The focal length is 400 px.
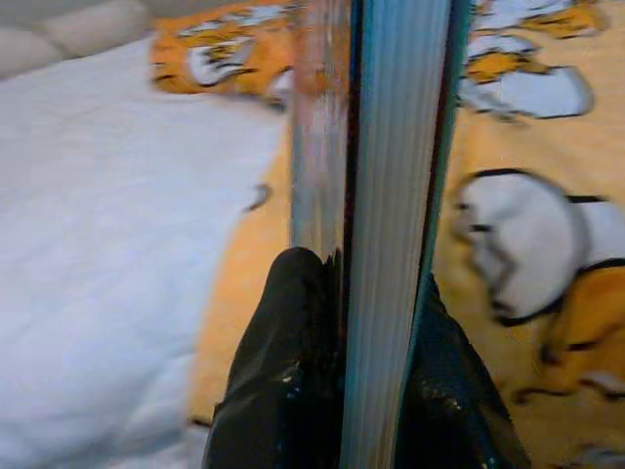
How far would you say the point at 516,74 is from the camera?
1.610 ft

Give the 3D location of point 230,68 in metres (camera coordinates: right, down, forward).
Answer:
(-0.126, -0.249, 0.619)

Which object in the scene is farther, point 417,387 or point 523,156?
point 523,156

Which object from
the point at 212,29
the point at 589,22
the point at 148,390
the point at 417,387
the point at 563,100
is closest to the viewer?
the point at 417,387

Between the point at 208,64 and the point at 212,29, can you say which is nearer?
the point at 208,64

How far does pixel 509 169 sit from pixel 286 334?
326mm

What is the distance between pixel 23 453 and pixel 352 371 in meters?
0.364

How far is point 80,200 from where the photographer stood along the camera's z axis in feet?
1.574

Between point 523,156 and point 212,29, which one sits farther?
point 212,29

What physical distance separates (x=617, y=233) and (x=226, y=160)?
1.302ft

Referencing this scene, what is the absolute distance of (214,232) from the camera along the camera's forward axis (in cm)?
38.3

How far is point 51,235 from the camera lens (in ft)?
1.422

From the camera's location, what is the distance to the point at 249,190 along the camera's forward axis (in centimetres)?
41.7

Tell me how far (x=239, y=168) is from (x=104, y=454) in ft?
0.993

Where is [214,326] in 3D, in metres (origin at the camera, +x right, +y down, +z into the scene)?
(-0.078, 0.080, 0.316)

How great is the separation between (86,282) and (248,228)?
161 millimetres

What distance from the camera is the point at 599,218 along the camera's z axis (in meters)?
0.304

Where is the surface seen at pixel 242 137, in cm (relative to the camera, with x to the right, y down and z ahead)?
(-9.1, -12.1, 52.8)

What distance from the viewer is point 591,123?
1.295 feet

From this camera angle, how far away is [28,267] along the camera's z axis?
15.66 inches

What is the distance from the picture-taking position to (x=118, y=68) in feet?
3.021

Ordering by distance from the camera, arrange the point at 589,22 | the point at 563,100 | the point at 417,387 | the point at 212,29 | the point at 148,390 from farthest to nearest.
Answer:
the point at 212,29, the point at 589,22, the point at 563,100, the point at 148,390, the point at 417,387

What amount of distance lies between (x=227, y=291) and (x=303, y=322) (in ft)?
0.892
